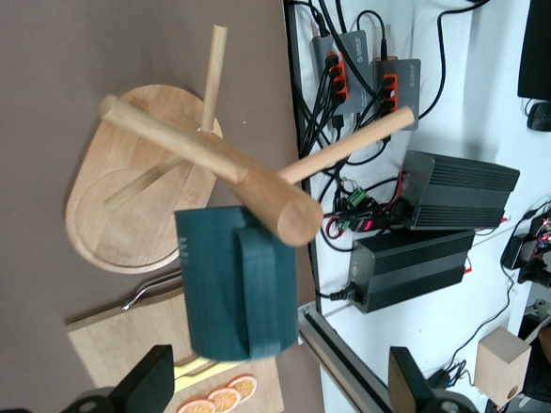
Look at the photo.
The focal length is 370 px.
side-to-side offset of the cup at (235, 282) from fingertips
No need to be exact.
3 cm to the left
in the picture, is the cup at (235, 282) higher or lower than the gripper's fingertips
higher
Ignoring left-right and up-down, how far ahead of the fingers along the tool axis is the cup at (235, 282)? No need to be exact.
about 5 cm
